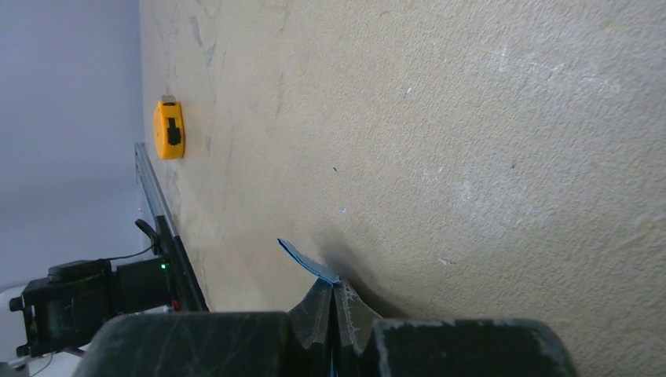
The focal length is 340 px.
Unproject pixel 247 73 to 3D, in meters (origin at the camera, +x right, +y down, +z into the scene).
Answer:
(-0.056, -0.073, 0.209)

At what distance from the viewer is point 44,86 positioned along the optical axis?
493 millimetres

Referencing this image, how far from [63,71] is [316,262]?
1.821 ft

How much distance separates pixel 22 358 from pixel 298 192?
369 millimetres

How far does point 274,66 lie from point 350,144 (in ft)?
0.246

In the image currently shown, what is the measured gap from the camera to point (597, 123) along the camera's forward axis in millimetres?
71

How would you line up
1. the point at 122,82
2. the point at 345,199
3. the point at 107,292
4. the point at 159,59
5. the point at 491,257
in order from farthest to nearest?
1. the point at 122,82
2. the point at 159,59
3. the point at 107,292
4. the point at 345,199
5. the point at 491,257

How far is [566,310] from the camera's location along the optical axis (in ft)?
0.262

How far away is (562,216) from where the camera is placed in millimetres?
78

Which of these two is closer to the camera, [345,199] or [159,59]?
[345,199]

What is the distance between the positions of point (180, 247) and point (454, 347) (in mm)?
459

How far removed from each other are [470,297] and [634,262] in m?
0.042

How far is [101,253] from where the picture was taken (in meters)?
0.702

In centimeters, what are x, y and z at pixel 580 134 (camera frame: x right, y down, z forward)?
(5.3, -1.3, 7.4)

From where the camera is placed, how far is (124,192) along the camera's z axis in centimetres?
65.7

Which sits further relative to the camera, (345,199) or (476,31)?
(345,199)

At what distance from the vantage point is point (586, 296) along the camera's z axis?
7.6 cm

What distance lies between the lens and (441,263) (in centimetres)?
10.8

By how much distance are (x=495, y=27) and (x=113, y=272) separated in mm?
464

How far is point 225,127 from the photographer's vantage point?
0.833ft

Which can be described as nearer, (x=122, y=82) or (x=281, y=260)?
(x=281, y=260)

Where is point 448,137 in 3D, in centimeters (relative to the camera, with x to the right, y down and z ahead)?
(3.2, -1.7, 10.1)

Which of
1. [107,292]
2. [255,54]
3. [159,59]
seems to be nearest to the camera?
[255,54]
